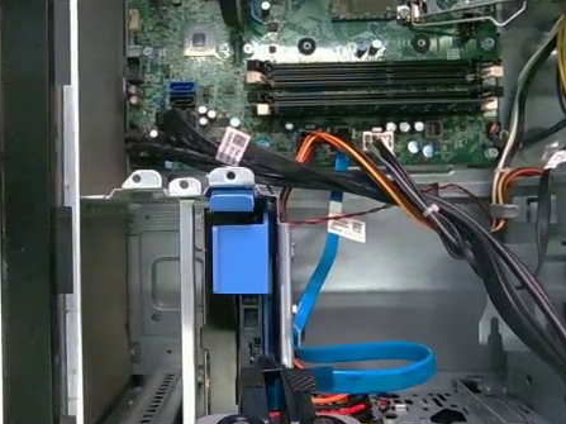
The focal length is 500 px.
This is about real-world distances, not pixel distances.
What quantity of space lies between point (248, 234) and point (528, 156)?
0.24 m

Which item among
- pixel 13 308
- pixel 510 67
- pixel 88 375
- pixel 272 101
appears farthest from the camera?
pixel 510 67

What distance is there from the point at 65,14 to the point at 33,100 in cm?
3.5

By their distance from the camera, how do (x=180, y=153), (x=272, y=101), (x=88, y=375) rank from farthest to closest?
(x=272, y=101)
(x=180, y=153)
(x=88, y=375)

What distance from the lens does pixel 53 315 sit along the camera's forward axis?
0.17 meters

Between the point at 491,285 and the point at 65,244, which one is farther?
the point at 491,285

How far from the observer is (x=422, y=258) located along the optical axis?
1.166ft

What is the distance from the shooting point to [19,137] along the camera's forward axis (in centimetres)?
17.0

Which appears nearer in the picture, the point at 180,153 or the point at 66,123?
the point at 66,123

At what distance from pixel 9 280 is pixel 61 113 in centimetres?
6.3

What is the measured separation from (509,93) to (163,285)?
0.27m

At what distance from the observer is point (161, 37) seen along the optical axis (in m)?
0.33

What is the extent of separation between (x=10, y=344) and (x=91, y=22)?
170mm

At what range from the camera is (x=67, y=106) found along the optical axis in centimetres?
17.7

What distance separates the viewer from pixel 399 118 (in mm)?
329

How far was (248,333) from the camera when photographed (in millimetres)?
196

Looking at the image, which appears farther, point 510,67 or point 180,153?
point 510,67

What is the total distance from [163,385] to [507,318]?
7.69 inches

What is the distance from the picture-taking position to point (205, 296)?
0.638 feet

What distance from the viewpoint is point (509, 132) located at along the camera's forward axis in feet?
1.09

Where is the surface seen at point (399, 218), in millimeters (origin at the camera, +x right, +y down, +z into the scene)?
(80, 4, 354)

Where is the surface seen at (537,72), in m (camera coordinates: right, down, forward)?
(0.169, -0.093, 0.344)

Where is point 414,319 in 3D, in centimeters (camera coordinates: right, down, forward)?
(9.0, 7.4, 35.5)
